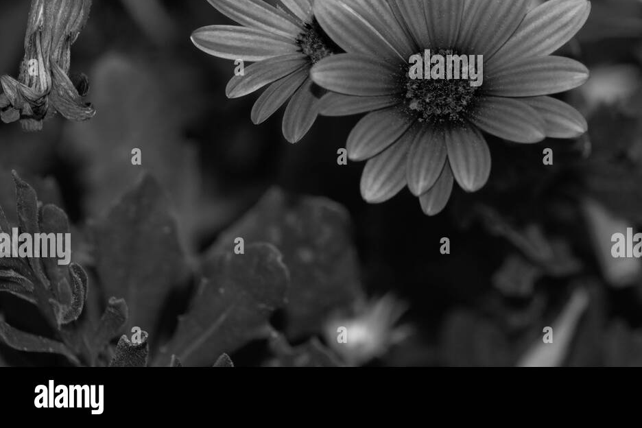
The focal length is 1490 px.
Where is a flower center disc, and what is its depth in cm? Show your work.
Pixel: (439, 97)
Opposite edges: (406, 93), (472, 100)
Apparent span = √((472 - 406)² + (100 - 93)²) = 66 px
True span ≈ 1.3 cm
Distance from the camera = focal length · true span / apparent span = 1490 · 1.3 / 66 = 29.3 cm
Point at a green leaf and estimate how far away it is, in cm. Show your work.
Pixel: (139, 252)
Opposite edges: (137, 184), (143, 327)
Apparent span = √((143 - 137)² + (327 - 184)²) = 143 px
True span ≈ 3.3 cm
Distance from the camera = focal length · true span / apparent span = 1490 · 3.3 / 143 = 34.4 cm
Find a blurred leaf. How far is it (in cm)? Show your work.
Pixel: (146, 129)
Opposite edges: (105, 54), (186, 247)
Apparent span = √((186 - 105)² + (247 - 54)²) = 209 px
True span ≈ 5.4 cm
Distance from the camera = focal length · true span / apparent span = 1490 · 5.4 / 209 = 38.5 cm
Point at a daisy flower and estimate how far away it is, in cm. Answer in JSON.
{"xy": [458, 27], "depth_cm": 27.6}
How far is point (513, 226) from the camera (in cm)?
33.9
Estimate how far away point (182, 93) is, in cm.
40.2
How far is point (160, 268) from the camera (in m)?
0.344
